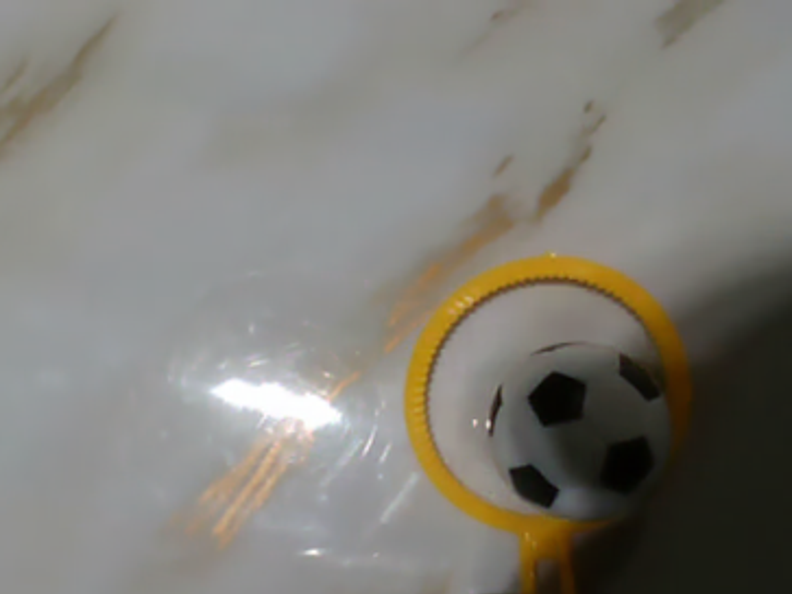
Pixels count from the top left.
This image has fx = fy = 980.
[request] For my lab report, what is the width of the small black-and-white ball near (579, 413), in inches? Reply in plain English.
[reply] roughly 1.3 in
